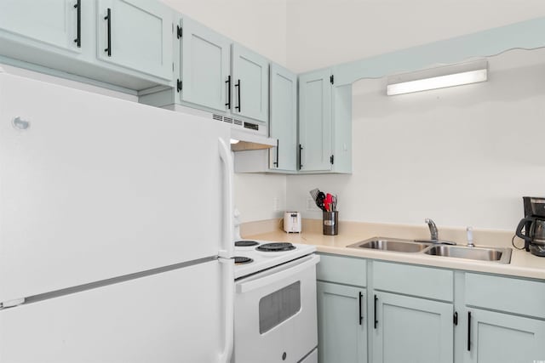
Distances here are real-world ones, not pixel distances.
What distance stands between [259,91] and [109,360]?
176 centimetres

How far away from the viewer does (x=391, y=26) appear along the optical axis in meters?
2.63

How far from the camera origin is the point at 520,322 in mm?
1612

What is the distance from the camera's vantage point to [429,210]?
8.04 ft

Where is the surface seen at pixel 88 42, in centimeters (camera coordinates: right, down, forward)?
(-73, -56, 140)

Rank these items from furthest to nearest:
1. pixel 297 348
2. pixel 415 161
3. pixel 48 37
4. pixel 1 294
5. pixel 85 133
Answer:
pixel 415 161 → pixel 297 348 → pixel 48 37 → pixel 85 133 → pixel 1 294

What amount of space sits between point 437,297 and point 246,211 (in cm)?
138

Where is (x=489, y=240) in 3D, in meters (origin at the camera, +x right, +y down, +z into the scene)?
(1.37, 0.37, 2.22)

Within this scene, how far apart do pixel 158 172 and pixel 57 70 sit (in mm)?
909

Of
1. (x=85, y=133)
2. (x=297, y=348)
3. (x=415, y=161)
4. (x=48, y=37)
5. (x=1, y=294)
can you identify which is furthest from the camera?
(x=415, y=161)

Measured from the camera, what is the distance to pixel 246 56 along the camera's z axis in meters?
2.18

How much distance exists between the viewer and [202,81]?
186 cm

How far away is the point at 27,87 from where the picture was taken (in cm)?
79

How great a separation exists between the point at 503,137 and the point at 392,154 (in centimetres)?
70

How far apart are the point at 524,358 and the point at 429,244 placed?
80 cm

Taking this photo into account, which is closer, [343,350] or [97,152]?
[97,152]

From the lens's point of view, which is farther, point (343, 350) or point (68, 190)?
point (343, 350)

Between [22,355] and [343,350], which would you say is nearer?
[22,355]

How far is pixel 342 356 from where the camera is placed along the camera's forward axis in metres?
2.14

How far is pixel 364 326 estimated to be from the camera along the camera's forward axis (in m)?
2.06

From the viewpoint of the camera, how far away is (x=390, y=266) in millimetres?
1967

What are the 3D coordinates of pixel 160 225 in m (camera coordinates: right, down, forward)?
(-0.34, 0.13, 1.06)

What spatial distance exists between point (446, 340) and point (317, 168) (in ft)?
4.41
